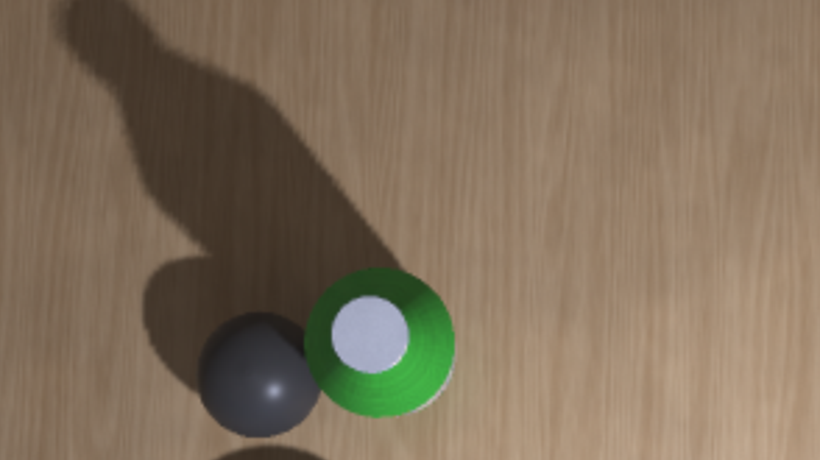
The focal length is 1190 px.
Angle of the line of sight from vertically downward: 9 deg
